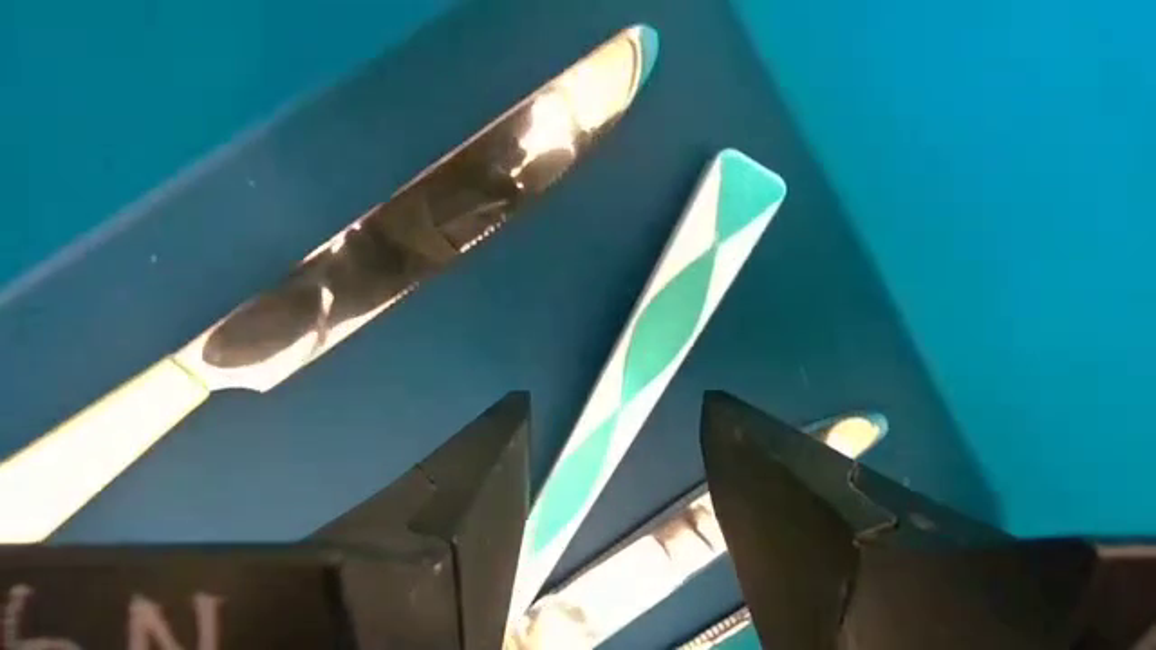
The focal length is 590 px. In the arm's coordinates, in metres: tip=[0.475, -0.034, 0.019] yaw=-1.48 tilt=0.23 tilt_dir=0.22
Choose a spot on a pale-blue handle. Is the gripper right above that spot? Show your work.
Pale-blue handle: at (678, 316)
Where the gripper would land: (628, 398)
Offset right in the picture ≈ 0.011 m
Offset up in the picture ≈ 0.017 m
Picture right, in the arm's axes = (cos(yaw), sin(yaw)) = (cos(-1.48), sin(-1.48)) = (0.091, -0.996)
Picture up, in the arm's axes = (-sin(yaw), cos(yaw)) = (0.996, 0.091)
Move = offset right * picture right + offset up * picture up = 0.011 * (0.091, -0.996) + 0.017 * (0.996, 0.091) = (0.018, -0.009) m
New position = tip + move = (0.475, -0.034) + (0.018, -0.009) = (0.493, -0.043) m
Distance to move = sqrt(0.018^2 + (-0.009)^2) = 0.02012 m
Lined up (within 0.02 m)? 0.02012 >= 0.02, so no
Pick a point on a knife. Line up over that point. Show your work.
Knife: at (416, 215)
Where the gripper would land: (628, 398)
Offset right in the picture ≈ -0.043 m
Offset up in the picture ≈ 0.038 m
Picture right, in the arm's axes = (cos(yaw), sin(yaw)) = (cos(-1.48), sin(-1.48)) = (0.091, -0.996)
Picture up, in the arm's axes = (-sin(yaw), cos(yaw)) = (0.996, 0.091)
Move = offset right * picture right + offset up * picture up = -0.043 * (0.091, -0.996) + 0.038 * (0.996, 0.091) = (0.034, 0.046) m
New position = tip + move = (0.475, -0.034) + (0.034, 0.046) = (0.509, 0.012) m
Distance to move = sqrt(0.034^2 + 0.046^2) = 0.057 m
Lined up before moving (within 0.02 m)? 0.057 >= 0.02, so no
